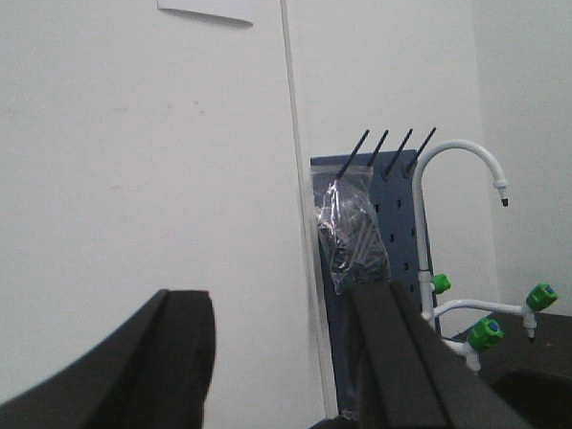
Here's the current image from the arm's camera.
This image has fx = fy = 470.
From the camera, how far is the spot at [495, 18]?
[1] 1431 mm
[2] 1002 mm
[3] 702 mm
[4] 492 mm
[1] 1431 mm
Estimate the distance that separates the spot at [514, 17] and the spot at [152, 227].
[1] 3533 mm
[2] 5935 mm
[3] 2103 mm
[4] 1252 mm
[4] 1252 mm
Find the depth of the spot at [391, 170].
[1] 1161 mm
[2] 1721 mm
[3] 783 mm
[1] 1161 mm
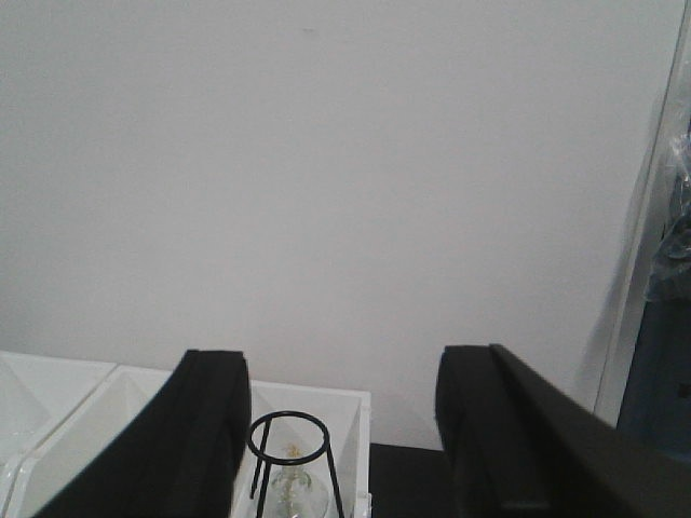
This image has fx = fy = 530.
From the camera, how far is the spot at [129, 196]?
[1] 469 mm
[2] 671 mm
[3] 960 mm
[2] 671 mm
Estimate the distance that separates the spot at [582, 384] and the spot at [665, 203].
[1] 25 mm
[2] 54 mm
[3] 118 mm
[4] 257 mm
[4] 257 mm
Find the depth of the spot at [666, 416].
[1] 660 mm
[2] 1394 mm
[3] 312 mm
[1] 660 mm
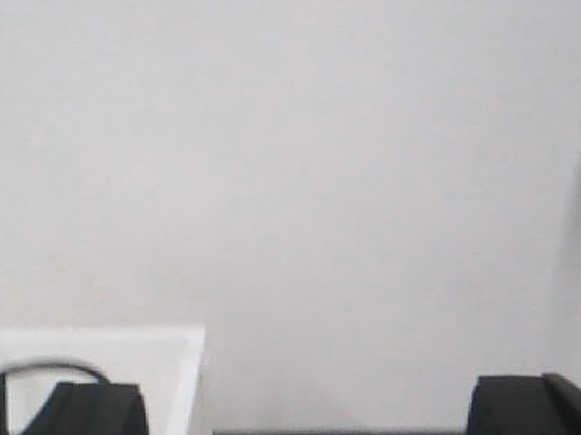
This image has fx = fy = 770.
From the camera, how far is the spot at [137, 125]?
[1] 567 mm
[2] 1078 mm
[1] 567 mm
Estimate the distance that separates the spot at [3, 258] and the spot at [467, 147].
[1] 359 mm
[2] 246 mm
[3] 523 mm
[1] 359 mm
Find the depth of the spot at [467, 147].
[1] 571 mm
[2] 294 mm
[1] 571 mm
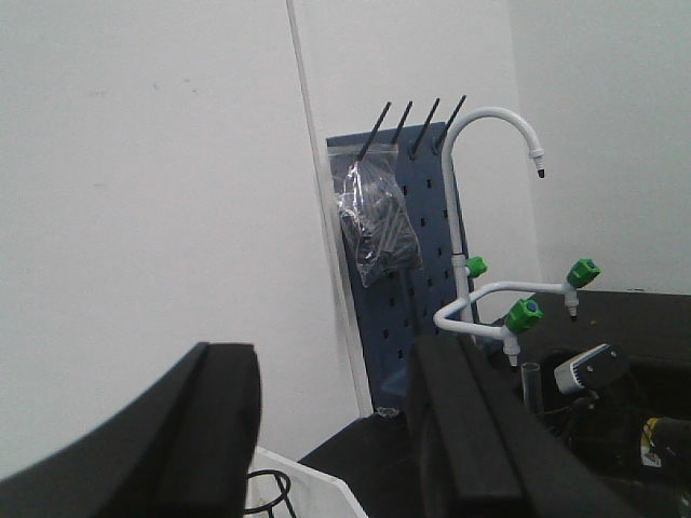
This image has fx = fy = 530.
From the camera, how far is the spot at [604, 23]?
[1] 314 mm
[2] 1354 mm
[3] 151 mm
[4] 652 mm
[2] 1354 mm
Estimate the distance that separates the spot at [315, 240] and the spot at [422, 107].
[1] 908 mm
[2] 444 mm
[2] 444 mm
Find the depth of the spot at [315, 240].
[1] 532 mm
[2] 986 mm
[2] 986 mm
